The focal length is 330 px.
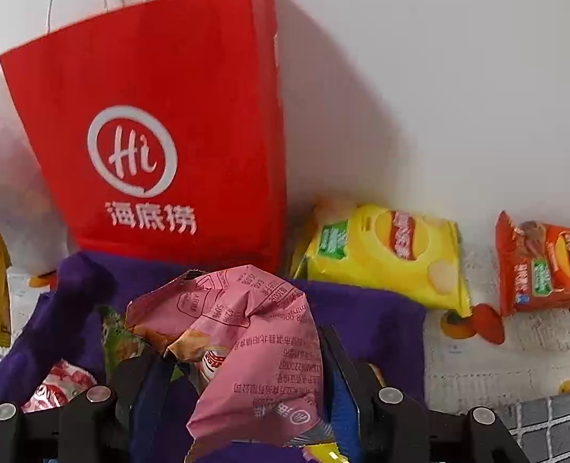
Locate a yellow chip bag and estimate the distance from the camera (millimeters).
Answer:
(388, 252), 311 millimeters

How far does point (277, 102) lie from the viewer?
0.852 ft

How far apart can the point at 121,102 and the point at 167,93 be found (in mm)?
40

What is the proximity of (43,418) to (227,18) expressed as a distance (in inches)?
8.08

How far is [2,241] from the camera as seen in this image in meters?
0.155

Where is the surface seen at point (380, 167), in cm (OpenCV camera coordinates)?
(10.3, -6.9, 34.0)

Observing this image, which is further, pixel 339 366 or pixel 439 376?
pixel 439 376

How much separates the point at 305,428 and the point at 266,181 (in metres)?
0.179

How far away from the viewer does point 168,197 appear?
0.859 ft

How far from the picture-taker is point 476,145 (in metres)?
0.304

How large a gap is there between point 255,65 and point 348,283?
20.4cm

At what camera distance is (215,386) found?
0.272 feet

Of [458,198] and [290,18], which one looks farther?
[458,198]

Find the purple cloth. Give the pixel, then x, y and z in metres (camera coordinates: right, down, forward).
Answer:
(361,327), at (0.068, 0.083, 0.273)

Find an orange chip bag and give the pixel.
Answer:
(547,269)

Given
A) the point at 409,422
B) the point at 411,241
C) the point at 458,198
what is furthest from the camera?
the point at 458,198

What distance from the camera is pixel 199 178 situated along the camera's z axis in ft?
0.805

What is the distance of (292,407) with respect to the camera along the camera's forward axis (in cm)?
8.6

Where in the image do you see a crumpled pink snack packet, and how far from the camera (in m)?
[254,354], 0.088 m

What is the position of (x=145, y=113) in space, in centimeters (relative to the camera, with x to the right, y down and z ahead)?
(-9.8, -8.7, 21.2)

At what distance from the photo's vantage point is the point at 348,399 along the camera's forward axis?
7.8 cm
